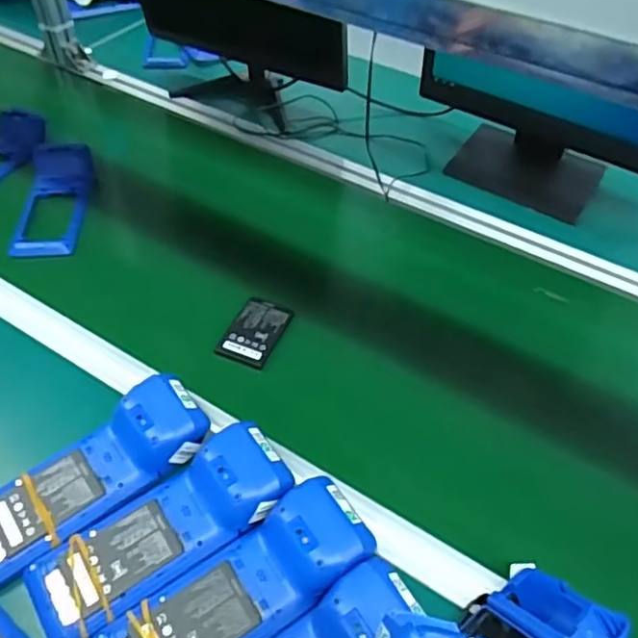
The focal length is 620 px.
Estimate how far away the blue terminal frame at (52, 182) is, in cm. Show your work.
Opposite edges: (71, 144), (41, 257)
Physical span ≈ 16.0 cm
Span in the image = √((71 - 41)² + (257 - 144)²) = 117 px
Depth = focal length · physical span / span in the image = 620 · 16.0 / 117 = 84.8 cm
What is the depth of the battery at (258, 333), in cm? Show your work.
Opposite edges: (270, 302), (234, 360)
Physical span ≈ 7.8 cm
Span in the image = √((270 - 234)² + (360 - 302)²) = 68 px
Depth = focal length · physical span / span in the image = 620 · 7.8 / 68 = 71.1 cm
